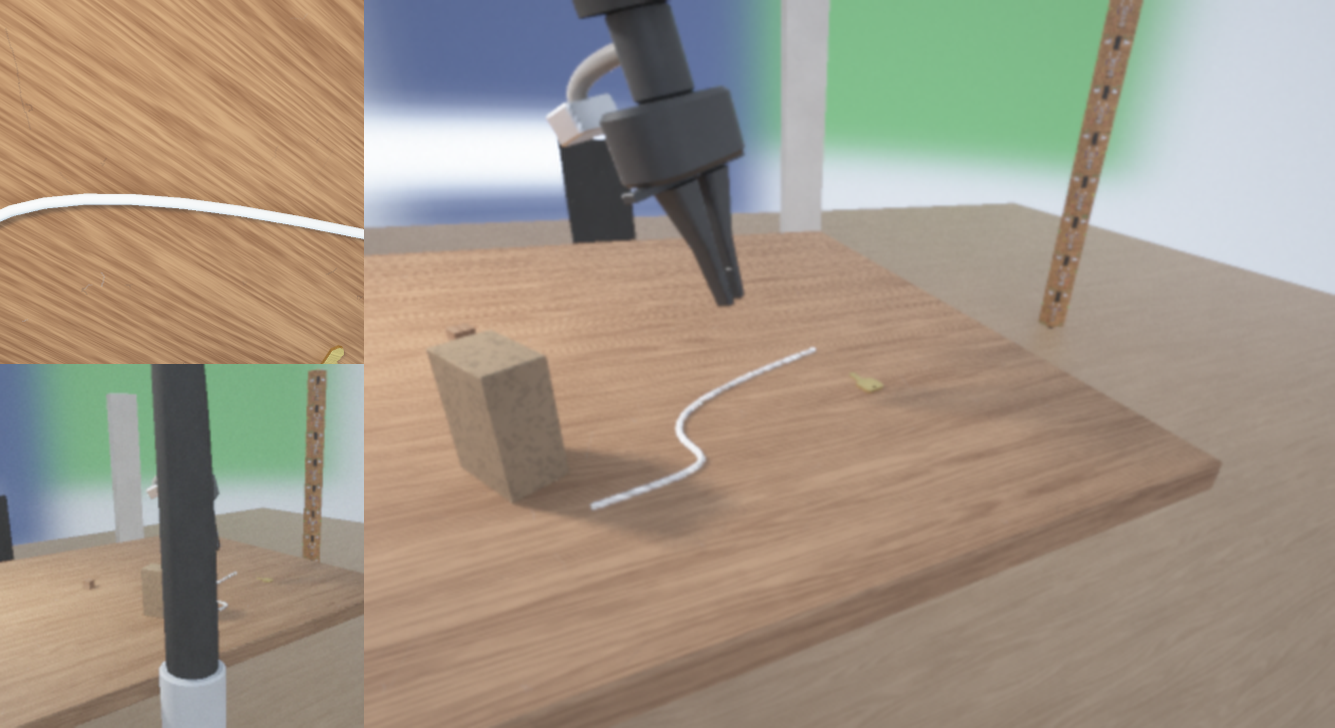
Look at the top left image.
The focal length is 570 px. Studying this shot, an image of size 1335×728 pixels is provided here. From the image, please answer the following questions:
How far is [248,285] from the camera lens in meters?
0.253

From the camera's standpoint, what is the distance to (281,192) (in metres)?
0.235

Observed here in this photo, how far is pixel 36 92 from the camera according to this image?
0.205 m

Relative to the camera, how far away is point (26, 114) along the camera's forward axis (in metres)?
0.208

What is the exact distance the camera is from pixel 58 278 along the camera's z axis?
240 millimetres

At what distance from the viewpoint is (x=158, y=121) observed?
0.706 ft

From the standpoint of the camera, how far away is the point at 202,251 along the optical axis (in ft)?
0.796

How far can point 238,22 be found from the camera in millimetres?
203

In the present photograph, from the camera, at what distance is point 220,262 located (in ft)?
0.807
